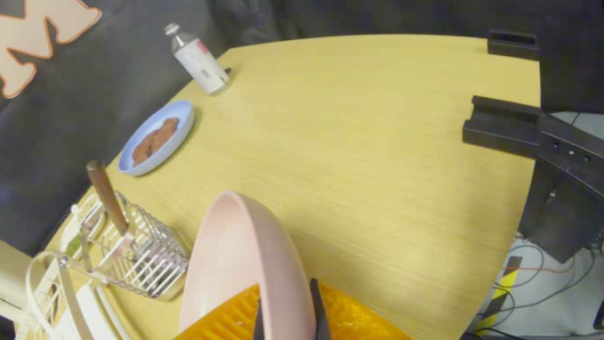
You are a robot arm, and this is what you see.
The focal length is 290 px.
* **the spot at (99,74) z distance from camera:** 0.66 m
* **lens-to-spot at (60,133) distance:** 0.62 m
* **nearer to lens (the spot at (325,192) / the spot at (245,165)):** The spot at (325,192)
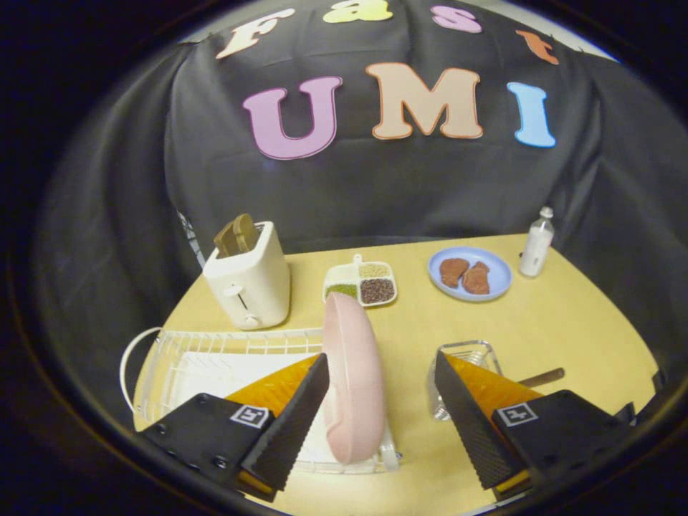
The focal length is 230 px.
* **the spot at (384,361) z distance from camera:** 0.35 m
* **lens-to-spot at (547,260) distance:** 0.50 m
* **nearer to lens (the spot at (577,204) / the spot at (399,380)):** The spot at (399,380)
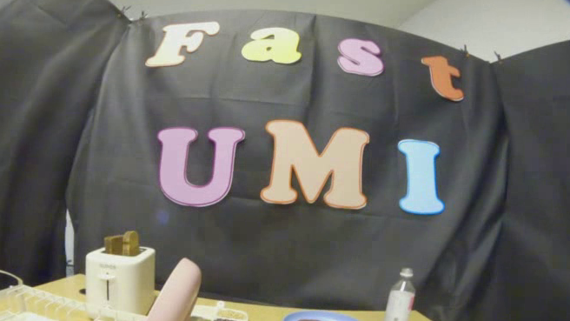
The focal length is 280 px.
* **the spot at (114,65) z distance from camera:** 0.97 m
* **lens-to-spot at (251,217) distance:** 0.95 m
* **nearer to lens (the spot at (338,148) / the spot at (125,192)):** The spot at (125,192)
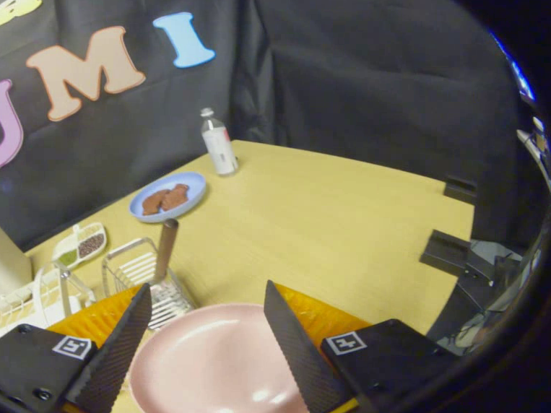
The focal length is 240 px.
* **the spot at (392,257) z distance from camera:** 0.29 m
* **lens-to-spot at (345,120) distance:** 0.93 m
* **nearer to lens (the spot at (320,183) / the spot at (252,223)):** The spot at (252,223)
